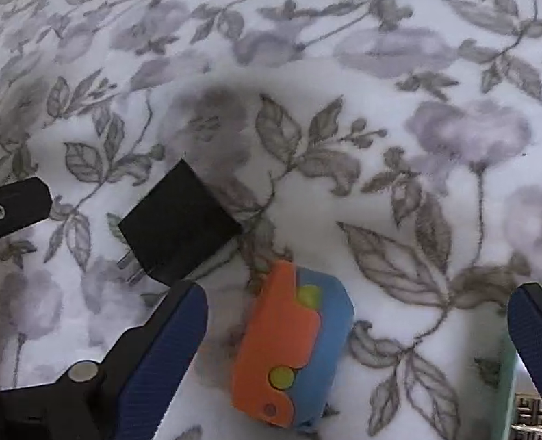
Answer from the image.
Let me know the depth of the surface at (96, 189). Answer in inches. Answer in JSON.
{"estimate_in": 10.3}

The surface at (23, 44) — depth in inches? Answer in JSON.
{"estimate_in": 15.3}

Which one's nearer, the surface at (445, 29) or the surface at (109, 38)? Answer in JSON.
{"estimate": "surface at (445, 29)"}

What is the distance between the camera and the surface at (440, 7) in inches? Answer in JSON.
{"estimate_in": 10.1}

